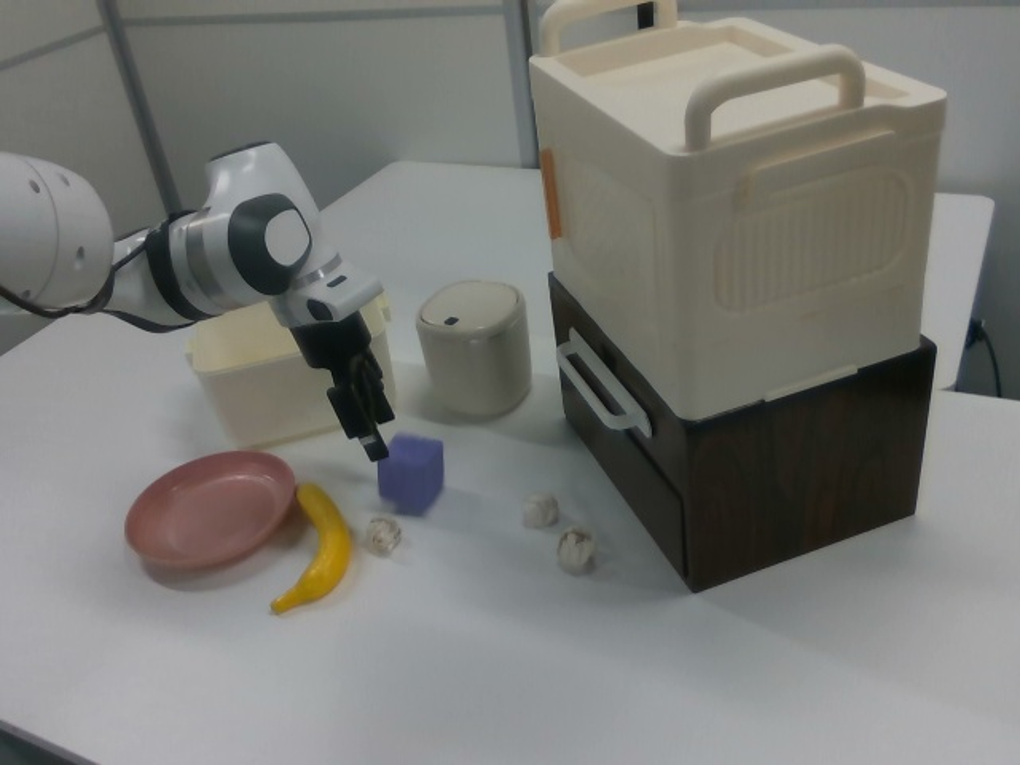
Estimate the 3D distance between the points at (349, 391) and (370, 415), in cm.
4.8
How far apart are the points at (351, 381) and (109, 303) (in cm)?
25.6
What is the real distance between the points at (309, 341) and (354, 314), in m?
0.054
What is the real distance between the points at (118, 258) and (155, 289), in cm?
4.1
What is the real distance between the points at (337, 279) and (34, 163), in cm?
34.7
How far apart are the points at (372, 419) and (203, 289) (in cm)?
23.5
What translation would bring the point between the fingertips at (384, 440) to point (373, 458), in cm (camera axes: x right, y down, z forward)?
-0.5, 1.6, -5.2
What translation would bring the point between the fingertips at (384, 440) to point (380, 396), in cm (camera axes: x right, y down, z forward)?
-0.8, -5.0, 2.1
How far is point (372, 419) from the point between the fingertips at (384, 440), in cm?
7.1
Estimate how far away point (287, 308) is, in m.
0.975
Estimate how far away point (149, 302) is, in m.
0.890
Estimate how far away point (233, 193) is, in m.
0.886
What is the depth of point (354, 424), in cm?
102.6
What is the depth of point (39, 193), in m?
0.635
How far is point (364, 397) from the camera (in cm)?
104.0
